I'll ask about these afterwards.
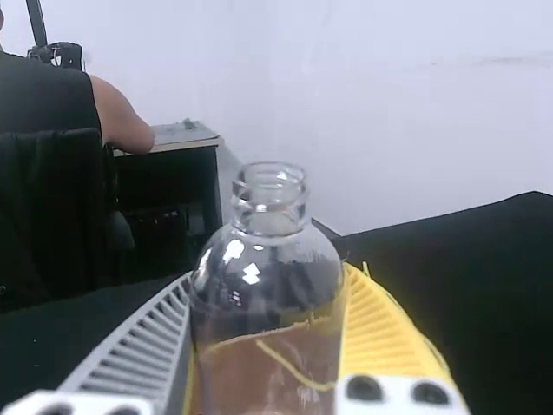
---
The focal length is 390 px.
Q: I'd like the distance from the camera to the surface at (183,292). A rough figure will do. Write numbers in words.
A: Eleven centimetres.
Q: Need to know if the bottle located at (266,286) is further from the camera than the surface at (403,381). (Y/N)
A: Y.
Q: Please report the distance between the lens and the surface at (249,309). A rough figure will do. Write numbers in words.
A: Ten centimetres.
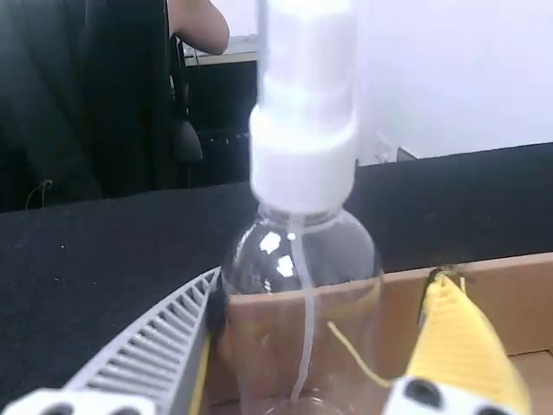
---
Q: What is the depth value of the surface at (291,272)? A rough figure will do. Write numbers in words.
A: Eleven centimetres.
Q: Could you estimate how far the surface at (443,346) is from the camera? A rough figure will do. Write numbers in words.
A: Nine centimetres.
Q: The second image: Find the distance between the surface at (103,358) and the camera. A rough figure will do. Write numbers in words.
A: Nine centimetres.
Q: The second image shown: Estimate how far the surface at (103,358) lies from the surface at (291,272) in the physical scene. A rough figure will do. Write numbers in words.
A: Five centimetres.
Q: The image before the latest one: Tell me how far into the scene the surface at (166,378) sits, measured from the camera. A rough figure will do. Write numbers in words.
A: Nine centimetres.
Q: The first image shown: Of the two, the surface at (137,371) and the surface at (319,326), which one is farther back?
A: The surface at (319,326).
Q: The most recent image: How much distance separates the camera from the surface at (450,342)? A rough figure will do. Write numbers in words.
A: Nine centimetres.
